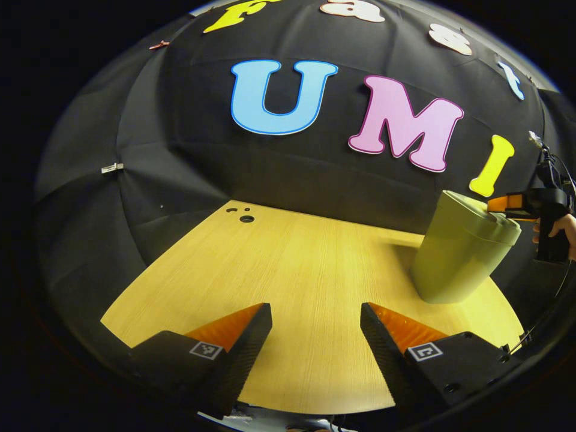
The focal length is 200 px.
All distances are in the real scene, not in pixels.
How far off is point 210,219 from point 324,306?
51.6 centimetres

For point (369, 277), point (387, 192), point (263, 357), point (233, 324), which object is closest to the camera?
point (233, 324)

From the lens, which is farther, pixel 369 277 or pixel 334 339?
pixel 369 277

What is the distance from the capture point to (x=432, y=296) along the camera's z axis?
35.7 centimetres

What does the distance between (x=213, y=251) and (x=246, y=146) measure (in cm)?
39.8

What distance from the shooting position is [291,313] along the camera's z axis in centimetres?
35.5

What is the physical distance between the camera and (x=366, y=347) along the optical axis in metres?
0.270

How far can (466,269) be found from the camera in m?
0.272

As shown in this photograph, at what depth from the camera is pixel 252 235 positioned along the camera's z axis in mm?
609

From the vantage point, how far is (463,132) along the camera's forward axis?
15.03 inches

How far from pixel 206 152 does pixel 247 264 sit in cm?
48.5

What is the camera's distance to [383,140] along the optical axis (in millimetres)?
508

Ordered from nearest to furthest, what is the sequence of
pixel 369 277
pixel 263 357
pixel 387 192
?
pixel 263 357
pixel 369 277
pixel 387 192

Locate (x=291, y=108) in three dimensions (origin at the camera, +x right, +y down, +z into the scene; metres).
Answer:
(-0.002, -0.376, 0.508)

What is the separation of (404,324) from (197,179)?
0.807 m

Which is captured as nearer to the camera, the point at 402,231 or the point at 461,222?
the point at 461,222

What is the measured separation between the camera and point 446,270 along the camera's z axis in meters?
0.314

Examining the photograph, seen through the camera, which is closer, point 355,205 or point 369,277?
point 369,277

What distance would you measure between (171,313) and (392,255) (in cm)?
66.2

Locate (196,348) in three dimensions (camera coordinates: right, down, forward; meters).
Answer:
(-0.052, 0.076, 0.069)

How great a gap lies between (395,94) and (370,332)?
0.656m

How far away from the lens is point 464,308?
320mm

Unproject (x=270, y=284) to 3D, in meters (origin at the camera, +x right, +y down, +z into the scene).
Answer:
(-0.045, 0.183, 0.428)
